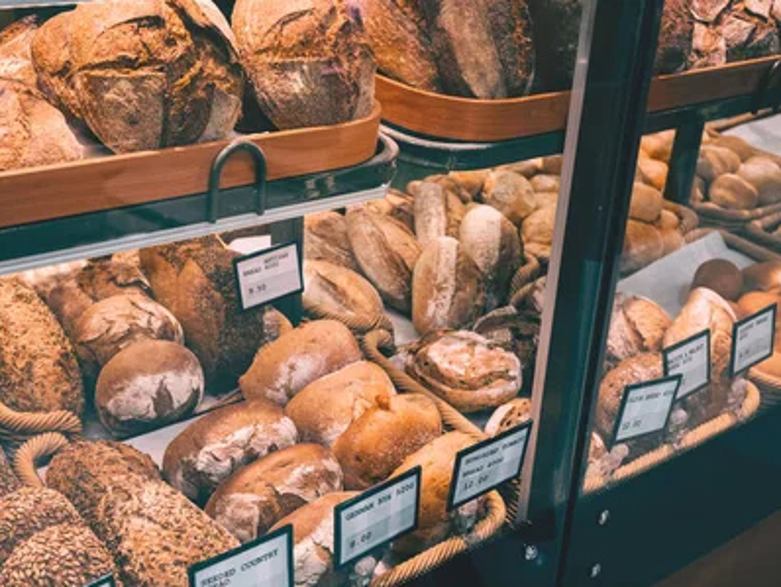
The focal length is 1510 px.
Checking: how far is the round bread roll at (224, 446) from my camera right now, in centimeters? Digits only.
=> 134.1
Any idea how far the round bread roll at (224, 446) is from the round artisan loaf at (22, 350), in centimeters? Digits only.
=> 20.7
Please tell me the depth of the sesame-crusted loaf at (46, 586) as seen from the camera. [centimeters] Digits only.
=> 117.2
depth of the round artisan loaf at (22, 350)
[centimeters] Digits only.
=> 137.4
